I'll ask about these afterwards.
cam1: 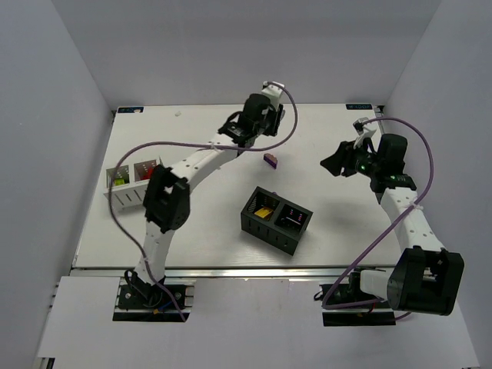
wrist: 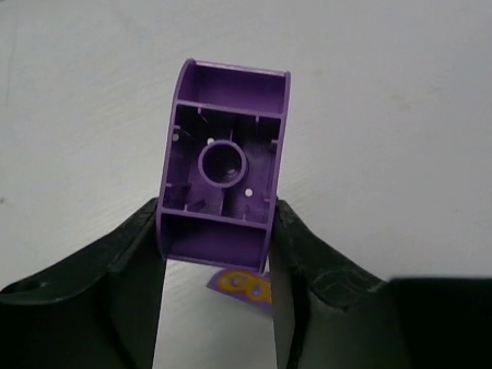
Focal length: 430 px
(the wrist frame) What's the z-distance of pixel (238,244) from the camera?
The depth is 13.3 cm.
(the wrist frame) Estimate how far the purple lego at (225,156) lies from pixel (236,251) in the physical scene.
Around 3.0 cm, point to point.
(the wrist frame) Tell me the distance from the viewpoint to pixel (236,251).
Pixel (236,251) sits about 13.3 cm away.
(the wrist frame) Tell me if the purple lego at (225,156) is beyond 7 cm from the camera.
yes
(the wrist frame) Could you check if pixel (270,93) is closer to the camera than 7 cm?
no
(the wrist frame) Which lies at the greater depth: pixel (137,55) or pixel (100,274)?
That's pixel (137,55).
